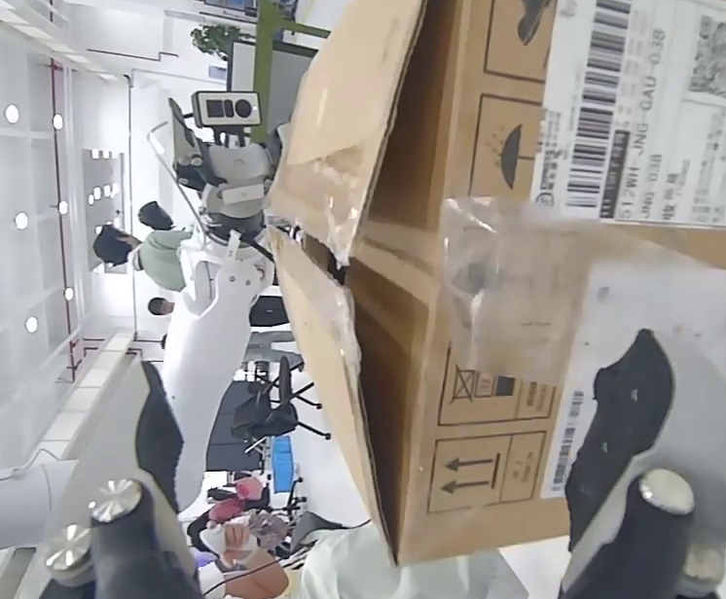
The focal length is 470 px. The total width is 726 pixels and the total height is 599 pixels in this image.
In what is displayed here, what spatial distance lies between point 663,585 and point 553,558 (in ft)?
1.058

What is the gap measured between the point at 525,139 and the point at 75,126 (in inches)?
310.81

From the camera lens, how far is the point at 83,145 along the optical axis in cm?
662.8

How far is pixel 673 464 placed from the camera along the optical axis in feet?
0.231

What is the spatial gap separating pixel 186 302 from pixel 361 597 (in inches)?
24.94

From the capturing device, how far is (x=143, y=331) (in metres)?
6.839

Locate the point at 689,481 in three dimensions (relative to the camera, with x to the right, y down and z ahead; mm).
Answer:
(54, 30, 69)

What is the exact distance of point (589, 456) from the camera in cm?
9.4

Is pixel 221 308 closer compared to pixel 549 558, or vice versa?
pixel 549 558

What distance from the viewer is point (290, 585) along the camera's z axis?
103.6 centimetres

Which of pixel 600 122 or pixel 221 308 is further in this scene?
pixel 221 308

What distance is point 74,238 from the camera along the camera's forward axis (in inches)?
266.60

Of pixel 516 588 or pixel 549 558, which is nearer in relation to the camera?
pixel 549 558

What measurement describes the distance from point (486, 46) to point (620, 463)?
0.117 m

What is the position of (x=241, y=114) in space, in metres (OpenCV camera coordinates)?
(-0.127, -0.190, 0.498)

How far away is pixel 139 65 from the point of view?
6341 millimetres

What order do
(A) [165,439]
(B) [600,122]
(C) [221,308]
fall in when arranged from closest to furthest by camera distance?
(A) [165,439], (B) [600,122], (C) [221,308]

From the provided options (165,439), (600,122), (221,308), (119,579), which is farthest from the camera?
(221,308)

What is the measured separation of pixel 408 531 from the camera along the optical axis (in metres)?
0.174

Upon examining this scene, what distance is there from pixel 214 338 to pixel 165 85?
6894 millimetres

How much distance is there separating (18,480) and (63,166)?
24.368 ft

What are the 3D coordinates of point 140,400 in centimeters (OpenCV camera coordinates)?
(-5.0, 2.2, 10.4)

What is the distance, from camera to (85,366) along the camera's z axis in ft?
21.803
